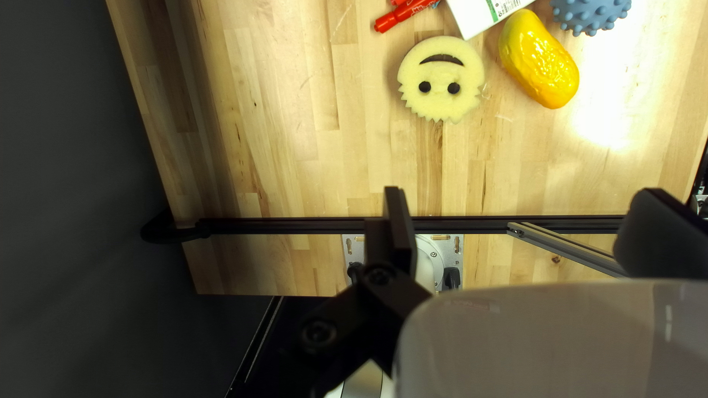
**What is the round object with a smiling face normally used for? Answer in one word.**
Cleaning

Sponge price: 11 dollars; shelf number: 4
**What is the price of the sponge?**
The sponge costs 11 dollars.

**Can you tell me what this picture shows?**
A robot gripper is held over a wooden tabletop with a yellow smiley-face sponge, a shiny yellow-orange fruit-like object, a spiky blue ball, a red pen-like item and a partly visible white and green item on it.

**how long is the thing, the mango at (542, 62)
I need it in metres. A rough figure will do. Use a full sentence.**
In the real world, the longest dimension of the mango at (542, 62) is about 0.11m.

